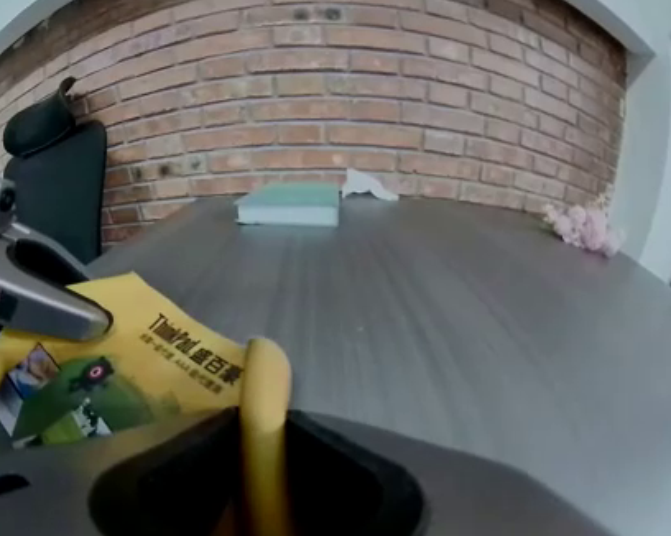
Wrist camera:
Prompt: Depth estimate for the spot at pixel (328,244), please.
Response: roughly 33.1 cm

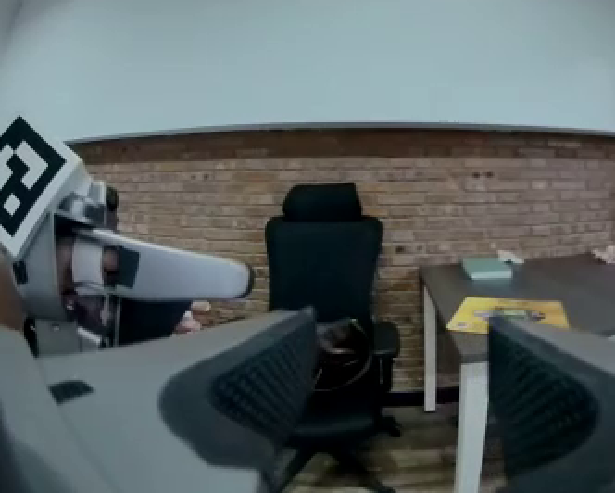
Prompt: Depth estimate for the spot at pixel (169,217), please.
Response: roughly 160.2 cm

